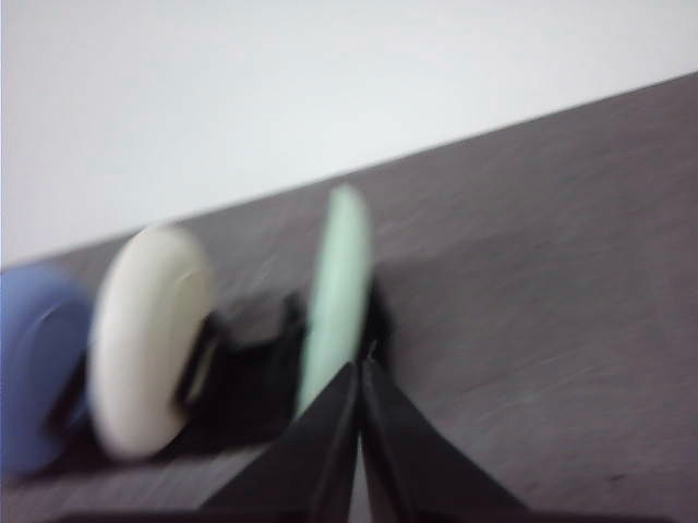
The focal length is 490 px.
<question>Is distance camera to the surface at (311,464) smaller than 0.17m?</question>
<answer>yes</answer>
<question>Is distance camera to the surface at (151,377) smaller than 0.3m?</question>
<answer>no</answer>
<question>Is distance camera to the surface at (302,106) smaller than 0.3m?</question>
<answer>no</answer>
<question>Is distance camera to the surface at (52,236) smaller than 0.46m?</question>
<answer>no</answer>
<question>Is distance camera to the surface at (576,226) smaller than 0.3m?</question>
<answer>no</answer>
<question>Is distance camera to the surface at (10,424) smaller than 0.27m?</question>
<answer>no</answer>
